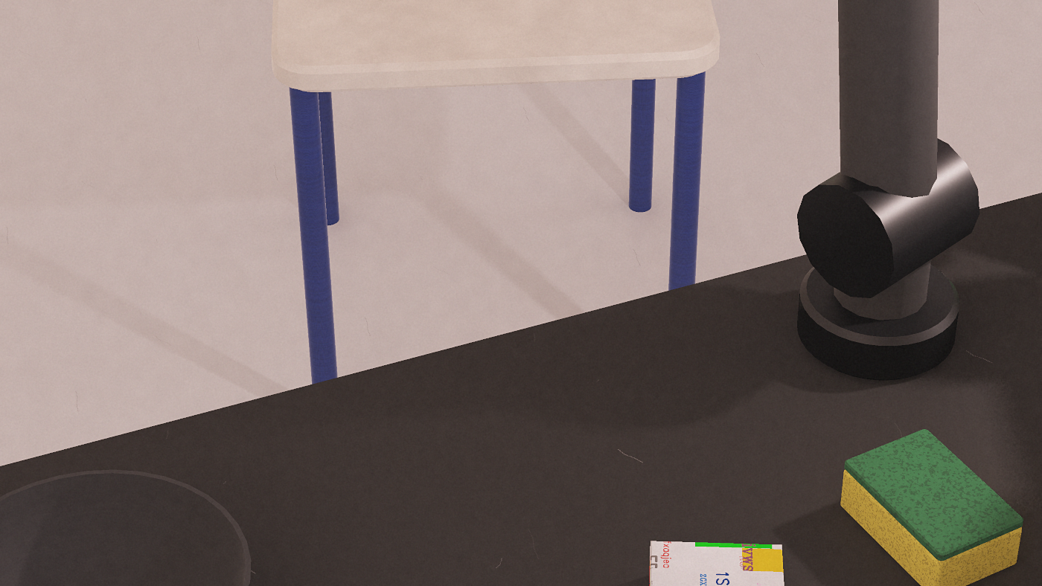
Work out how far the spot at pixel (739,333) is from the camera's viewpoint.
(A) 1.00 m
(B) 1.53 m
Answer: (B) 1.53 m
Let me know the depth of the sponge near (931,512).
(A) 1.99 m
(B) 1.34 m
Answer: (B) 1.34 m
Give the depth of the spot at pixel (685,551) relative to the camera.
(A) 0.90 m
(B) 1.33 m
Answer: (B) 1.33 m
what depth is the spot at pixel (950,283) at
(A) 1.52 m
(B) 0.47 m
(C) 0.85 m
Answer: (A) 1.52 m
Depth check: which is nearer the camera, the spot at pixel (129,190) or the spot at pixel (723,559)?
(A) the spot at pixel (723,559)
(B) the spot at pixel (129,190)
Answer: (A) the spot at pixel (723,559)
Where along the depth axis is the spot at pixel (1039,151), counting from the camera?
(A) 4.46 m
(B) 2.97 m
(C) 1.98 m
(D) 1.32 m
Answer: (B) 2.97 m
